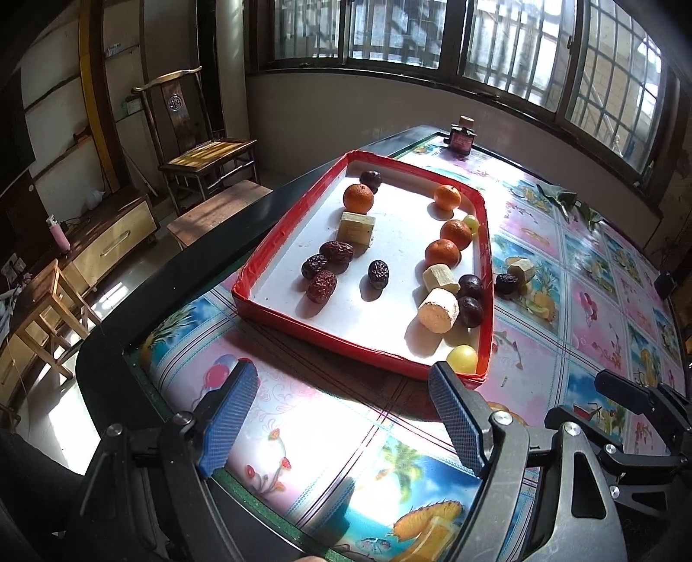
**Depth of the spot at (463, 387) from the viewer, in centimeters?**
8.9

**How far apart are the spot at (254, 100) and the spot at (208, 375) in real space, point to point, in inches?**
78.6

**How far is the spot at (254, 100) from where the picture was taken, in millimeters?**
1459

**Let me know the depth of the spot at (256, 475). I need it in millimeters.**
132

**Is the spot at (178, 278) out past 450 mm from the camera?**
no

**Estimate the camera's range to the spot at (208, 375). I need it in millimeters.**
170

